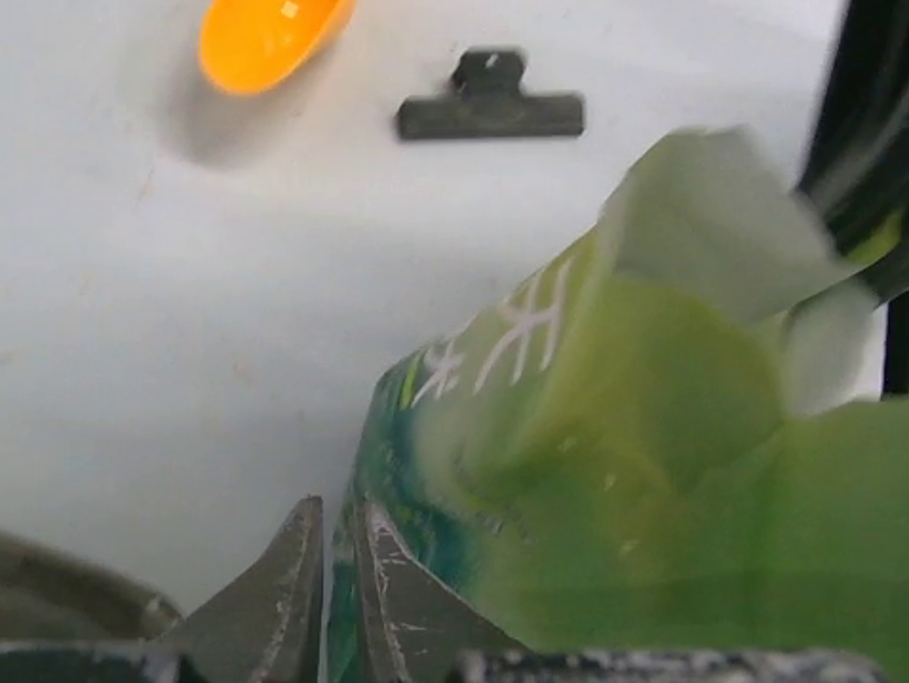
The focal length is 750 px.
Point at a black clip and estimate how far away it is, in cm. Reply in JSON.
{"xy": [487, 105], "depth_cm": 39.2}
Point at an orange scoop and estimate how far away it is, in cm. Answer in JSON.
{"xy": [286, 0], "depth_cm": 38.8}
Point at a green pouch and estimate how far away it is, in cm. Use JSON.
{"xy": [628, 461], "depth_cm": 14.2}
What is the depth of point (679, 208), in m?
0.136
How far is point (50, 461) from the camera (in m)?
0.335
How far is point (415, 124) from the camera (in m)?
0.388
